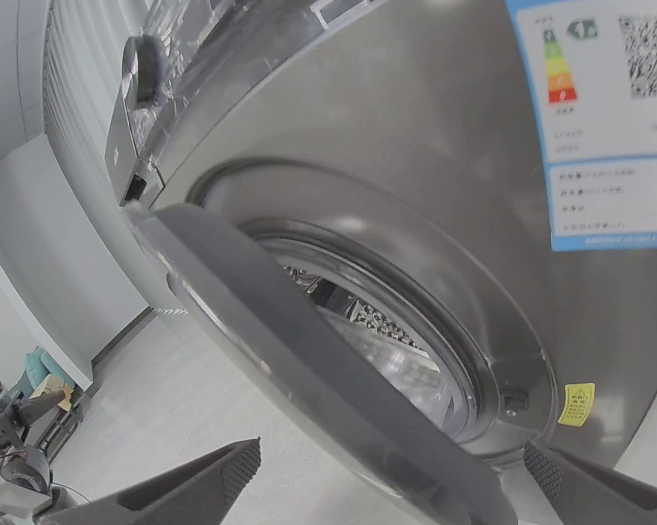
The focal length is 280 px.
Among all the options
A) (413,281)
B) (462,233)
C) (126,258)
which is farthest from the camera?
(126,258)

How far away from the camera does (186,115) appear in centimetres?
19.1

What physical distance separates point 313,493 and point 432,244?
0.781 meters

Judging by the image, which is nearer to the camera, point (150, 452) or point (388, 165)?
point (388, 165)

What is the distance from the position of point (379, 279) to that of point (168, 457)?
54.30 inches

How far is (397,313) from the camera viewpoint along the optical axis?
0.619ft

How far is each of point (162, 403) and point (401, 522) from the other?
1.493 metres

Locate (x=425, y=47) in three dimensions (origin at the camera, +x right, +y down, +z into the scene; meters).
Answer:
(0.031, -0.081, 0.088)

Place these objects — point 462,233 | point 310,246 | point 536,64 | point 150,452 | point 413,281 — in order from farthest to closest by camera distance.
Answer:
point 150,452 > point 310,246 > point 413,281 > point 462,233 > point 536,64

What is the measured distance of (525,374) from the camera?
14.8 centimetres

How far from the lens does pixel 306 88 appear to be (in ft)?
0.418

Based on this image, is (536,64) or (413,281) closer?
(536,64)

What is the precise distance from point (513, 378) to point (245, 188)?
0.236m

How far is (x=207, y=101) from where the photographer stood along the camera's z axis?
0.170 metres

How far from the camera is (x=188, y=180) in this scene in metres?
0.245

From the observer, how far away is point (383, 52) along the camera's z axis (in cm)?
9.8

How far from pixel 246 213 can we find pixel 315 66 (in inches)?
5.44

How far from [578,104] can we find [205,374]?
171.8 cm

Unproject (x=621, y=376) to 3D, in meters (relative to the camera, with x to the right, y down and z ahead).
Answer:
(0.163, 0.061, 0.098)

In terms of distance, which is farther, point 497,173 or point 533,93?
point 497,173

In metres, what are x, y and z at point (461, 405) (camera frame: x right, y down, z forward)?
(0.115, 0.126, 0.210)

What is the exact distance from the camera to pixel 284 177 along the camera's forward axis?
0.178 metres

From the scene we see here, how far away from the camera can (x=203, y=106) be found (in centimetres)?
17.5
